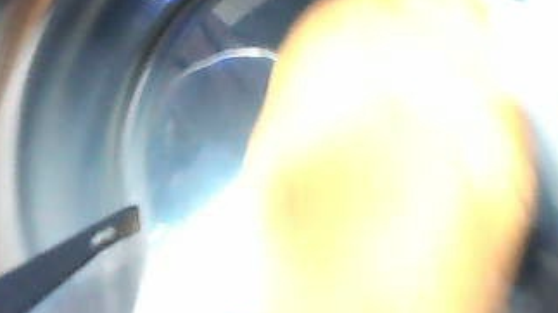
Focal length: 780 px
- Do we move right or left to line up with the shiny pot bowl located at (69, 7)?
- left
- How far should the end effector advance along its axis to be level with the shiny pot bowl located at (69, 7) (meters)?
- 0.061 m
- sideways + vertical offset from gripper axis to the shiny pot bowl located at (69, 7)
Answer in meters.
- left by 0.071 m, up by 0.021 m
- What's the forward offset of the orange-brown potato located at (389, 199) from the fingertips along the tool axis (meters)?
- 0.011 m
